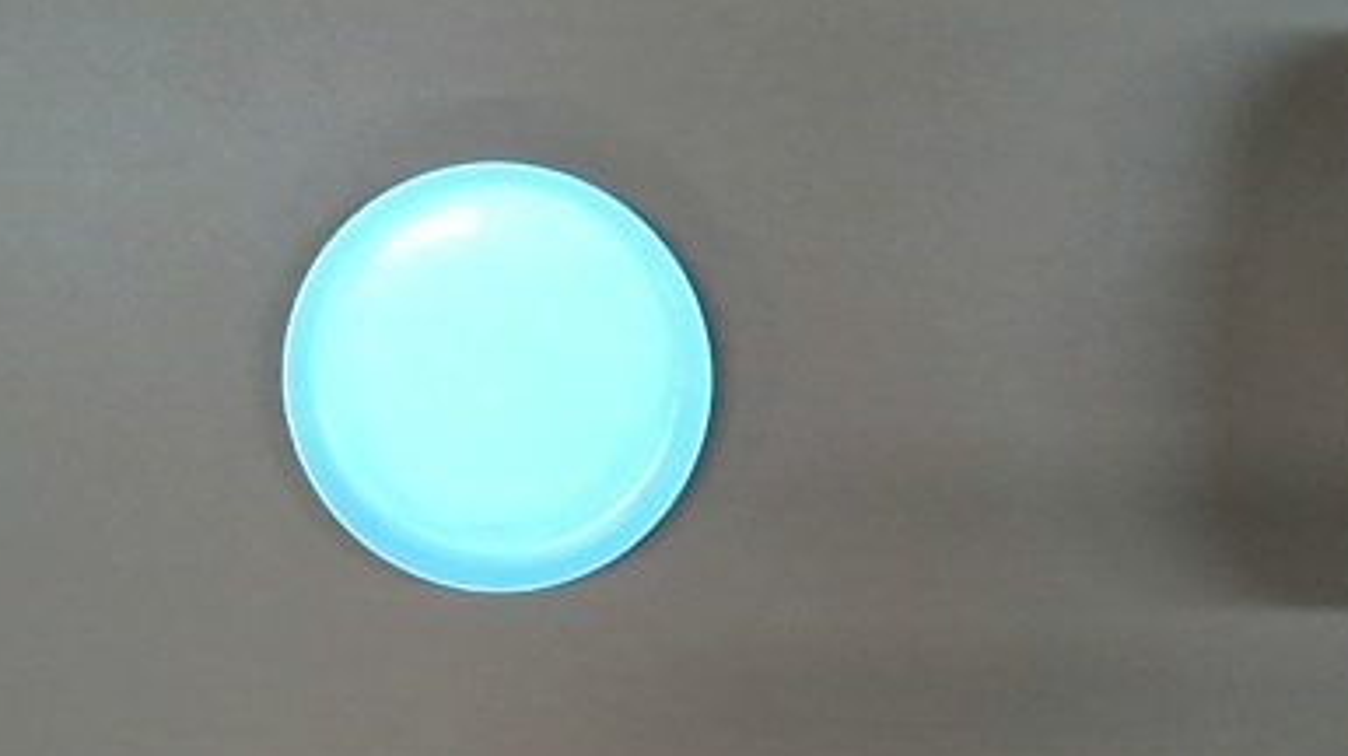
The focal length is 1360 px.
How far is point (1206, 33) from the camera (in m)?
0.58
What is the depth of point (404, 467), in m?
0.61
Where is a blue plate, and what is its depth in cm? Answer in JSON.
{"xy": [495, 355], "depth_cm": 60.1}
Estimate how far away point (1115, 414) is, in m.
0.61
